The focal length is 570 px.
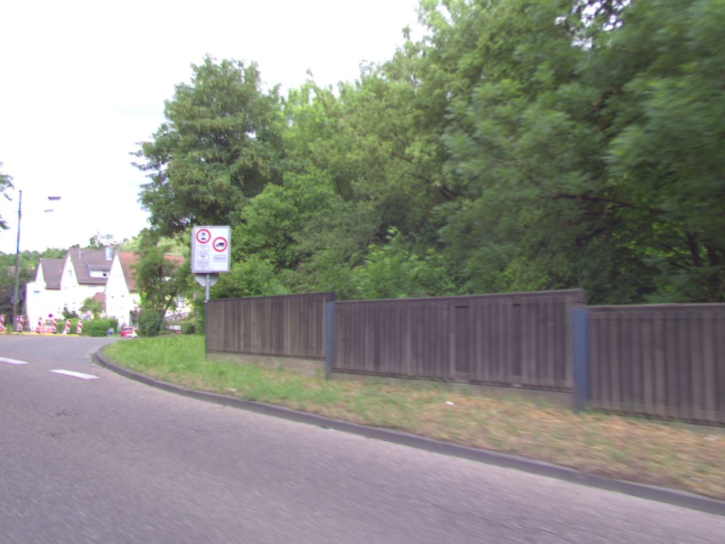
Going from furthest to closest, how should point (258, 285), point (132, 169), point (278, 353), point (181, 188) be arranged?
point (132, 169), point (181, 188), point (258, 285), point (278, 353)

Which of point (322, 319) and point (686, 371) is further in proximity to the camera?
point (322, 319)

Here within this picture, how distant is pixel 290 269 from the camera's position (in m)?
28.7

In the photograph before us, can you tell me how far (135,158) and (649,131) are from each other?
1197 inches

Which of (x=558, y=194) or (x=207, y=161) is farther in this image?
(x=207, y=161)

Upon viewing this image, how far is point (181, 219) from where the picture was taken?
2979 cm

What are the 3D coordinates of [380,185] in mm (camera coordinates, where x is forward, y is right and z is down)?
(27180, 891, -3962)

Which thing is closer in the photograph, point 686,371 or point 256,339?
point 686,371

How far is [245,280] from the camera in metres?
23.9

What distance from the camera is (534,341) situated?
572 cm

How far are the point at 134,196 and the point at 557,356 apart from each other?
29374 millimetres

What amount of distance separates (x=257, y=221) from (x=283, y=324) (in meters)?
20.0

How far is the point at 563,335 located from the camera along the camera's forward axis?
547cm

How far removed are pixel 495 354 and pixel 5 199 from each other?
3964cm

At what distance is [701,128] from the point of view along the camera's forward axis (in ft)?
19.0

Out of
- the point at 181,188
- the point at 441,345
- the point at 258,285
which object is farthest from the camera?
the point at 181,188

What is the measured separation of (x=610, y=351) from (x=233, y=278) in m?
19.8

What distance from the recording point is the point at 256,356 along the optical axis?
9.85 metres

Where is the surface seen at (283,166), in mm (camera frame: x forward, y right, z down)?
(31135, -4163, -5526)

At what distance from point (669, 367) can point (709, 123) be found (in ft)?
9.25

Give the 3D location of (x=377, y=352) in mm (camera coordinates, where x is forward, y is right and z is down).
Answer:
(7478, 210, 1030)

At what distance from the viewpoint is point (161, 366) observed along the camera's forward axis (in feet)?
34.0

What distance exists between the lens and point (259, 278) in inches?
942
